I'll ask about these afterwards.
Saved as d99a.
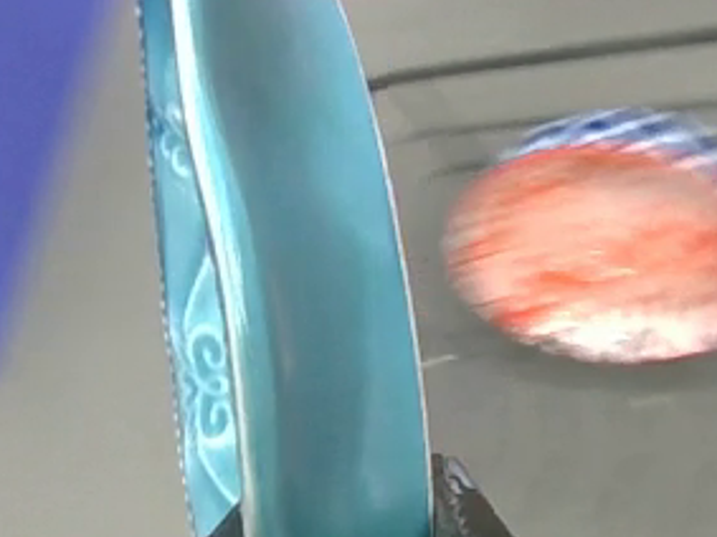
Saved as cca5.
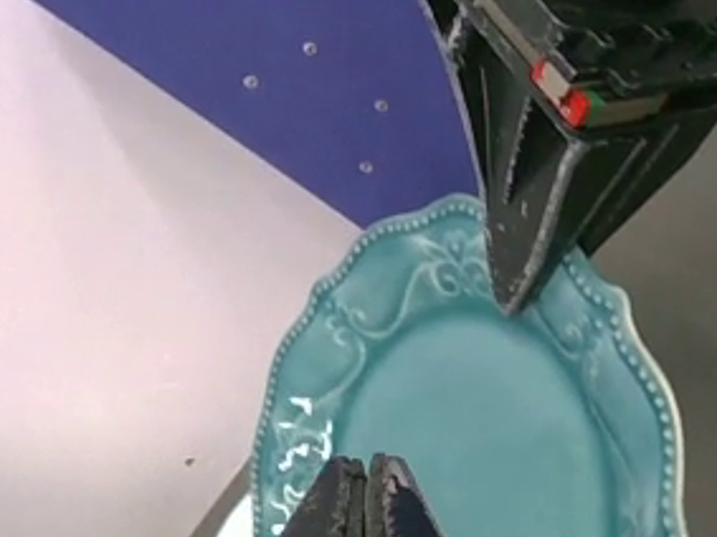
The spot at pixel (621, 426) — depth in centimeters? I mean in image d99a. 43 cm
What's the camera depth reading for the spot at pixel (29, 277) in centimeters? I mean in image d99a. 65 cm
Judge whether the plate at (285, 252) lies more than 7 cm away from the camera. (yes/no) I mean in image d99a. yes
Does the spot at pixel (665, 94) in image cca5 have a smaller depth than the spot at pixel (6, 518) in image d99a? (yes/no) yes
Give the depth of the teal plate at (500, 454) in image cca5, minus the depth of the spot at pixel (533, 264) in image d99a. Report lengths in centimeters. -6 cm
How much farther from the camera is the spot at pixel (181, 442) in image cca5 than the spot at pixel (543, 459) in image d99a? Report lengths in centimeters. 25 cm
